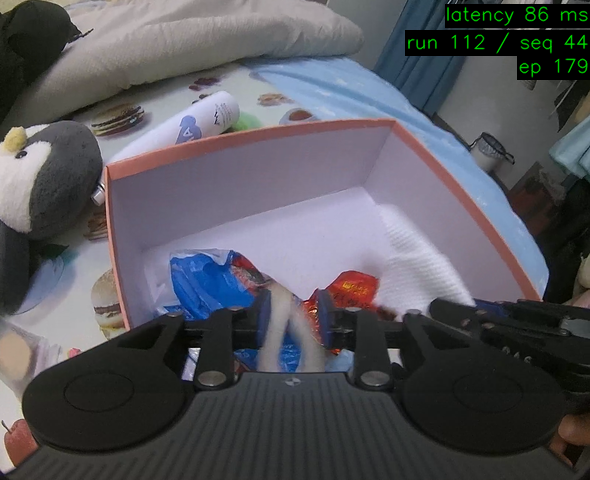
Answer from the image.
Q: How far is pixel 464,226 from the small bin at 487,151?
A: 66.9 inches
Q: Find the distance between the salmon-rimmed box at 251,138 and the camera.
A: 8.7 inches
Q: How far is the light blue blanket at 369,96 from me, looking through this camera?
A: 21.5 inches
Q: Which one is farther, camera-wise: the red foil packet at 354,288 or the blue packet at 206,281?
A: the red foil packet
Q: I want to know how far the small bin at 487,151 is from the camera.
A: 56.3 inches
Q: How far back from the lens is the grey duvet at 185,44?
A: 14.0 inches
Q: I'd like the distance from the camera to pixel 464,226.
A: 10.0 inches
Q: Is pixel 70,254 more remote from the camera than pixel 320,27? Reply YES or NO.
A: NO
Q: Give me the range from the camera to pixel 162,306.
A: 9.0 inches
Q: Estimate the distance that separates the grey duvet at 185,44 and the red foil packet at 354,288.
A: 18.1 inches
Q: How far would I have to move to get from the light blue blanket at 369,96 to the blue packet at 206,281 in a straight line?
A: 21.5 inches
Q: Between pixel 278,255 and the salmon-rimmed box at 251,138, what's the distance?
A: 5.0 inches
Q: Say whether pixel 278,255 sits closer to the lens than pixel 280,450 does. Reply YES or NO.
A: NO
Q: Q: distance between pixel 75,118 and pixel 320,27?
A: 23.7 inches
